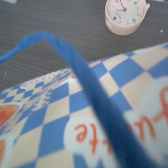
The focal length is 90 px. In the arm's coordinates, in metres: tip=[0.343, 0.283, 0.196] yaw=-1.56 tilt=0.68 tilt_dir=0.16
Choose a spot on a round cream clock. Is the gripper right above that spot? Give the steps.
Round cream clock: pixel (125, 15)
Going straight down, the gripper lands at: (100, 117)
Gap right in the image ~ 0.081 m
Gap up in the image ~ 0.283 m
Image right, in the arm's axes = (cos(yaw), sin(yaw)) = (cos(-1.56), sin(-1.56)) = (0.011, -1.000)
Image up, in the arm's axes = (-sin(yaw), cos(yaw)) = (1.000, 0.011)
Move = gap right * image right + gap up * image up = 0.081 * (0.011, -1.000) + 0.283 * (1.000, 0.011) = (0.284, -0.078) m
Target = tip + move = (0.343, 0.283) + (0.284, -0.078) = (0.627, 0.205) m
Length of the move = sqrt(0.284**2 + (-0.078)**2) = 0.295 m
Lined up (within 0.02 m)? 0.295 >= 0.02, so no
